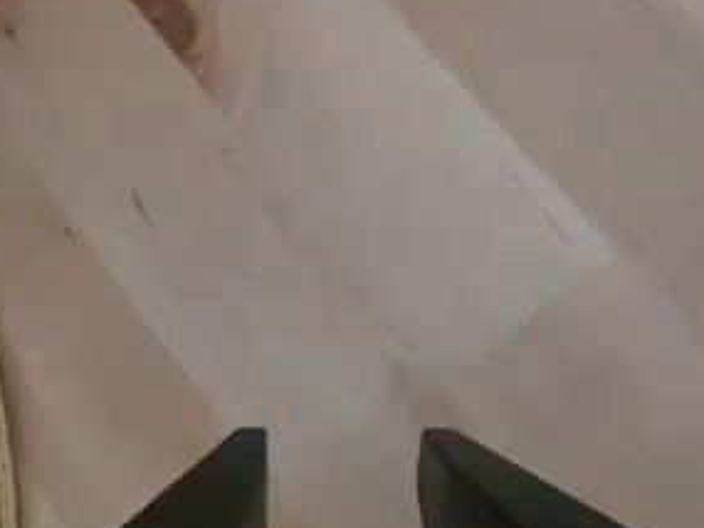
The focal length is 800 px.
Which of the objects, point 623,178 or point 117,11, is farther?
point 117,11

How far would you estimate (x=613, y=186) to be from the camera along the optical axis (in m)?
0.172

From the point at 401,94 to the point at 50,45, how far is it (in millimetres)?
89

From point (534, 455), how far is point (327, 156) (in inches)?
3.05

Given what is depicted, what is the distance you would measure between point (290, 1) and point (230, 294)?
0.230 ft

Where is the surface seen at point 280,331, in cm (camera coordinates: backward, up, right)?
(-17.5, -1.5, -1.6)

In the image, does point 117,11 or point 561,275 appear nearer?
point 561,275

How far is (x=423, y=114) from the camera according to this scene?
18.1 cm

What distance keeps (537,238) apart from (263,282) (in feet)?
0.193

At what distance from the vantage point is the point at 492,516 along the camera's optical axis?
8.0cm

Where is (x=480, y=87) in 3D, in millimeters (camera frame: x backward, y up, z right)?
(-180, 38, 27)

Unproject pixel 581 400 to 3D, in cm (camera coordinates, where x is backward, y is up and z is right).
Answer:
(-16.4, -2.8, 4.5)

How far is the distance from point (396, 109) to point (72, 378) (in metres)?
0.095

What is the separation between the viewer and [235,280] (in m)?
0.179

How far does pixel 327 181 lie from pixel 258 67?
33 millimetres

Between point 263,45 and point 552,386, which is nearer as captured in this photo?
point 552,386

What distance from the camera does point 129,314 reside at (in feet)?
0.592

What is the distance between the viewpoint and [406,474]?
16.6 centimetres

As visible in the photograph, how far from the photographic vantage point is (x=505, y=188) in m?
0.175

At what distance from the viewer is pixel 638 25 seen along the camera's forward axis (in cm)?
17.8

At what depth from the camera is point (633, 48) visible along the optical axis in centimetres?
17.7
